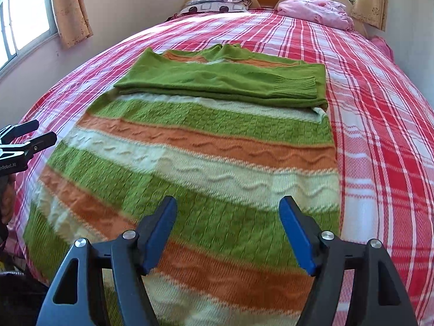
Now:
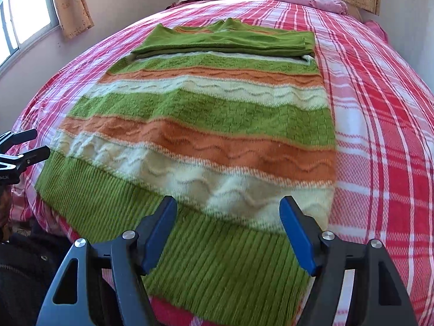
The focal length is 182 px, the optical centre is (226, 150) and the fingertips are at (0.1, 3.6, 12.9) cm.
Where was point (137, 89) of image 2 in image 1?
[111, 153]
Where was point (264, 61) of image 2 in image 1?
[264, 118]
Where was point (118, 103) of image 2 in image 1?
[91, 169]
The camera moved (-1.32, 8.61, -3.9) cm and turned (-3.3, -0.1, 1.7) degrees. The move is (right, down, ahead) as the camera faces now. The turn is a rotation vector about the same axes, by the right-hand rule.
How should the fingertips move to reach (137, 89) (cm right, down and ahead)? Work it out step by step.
In image 1: (111, 153)
Lens distortion: too large to triangulate
Depth by eye ≈ 23.7 cm
Right of the camera ≈ -13.2 cm
Down from the camera ≈ -9.1 cm
Offset = (right, down, depth) - fingertips = (-13.2, -9.1, 23.7) - (0.1, 3.6, 12.9) = (-13.3, -12.7, 10.8) cm
Between the fingers? no
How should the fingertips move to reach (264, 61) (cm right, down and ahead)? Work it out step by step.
In image 1: (264, 118)
Lens distortion: too large to triangulate
Depth by eye ≈ 25.3 cm
Right of the camera ≈ 5.9 cm
Down from the camera ≈ -13.8 cm
Offset = (right, down, depth) - fingertips = (5.9, -13.8, 25.3) - (0.1, 3.6, 12.9) = (5.8, -17.4, 12.4) cm
Between the fingers? no
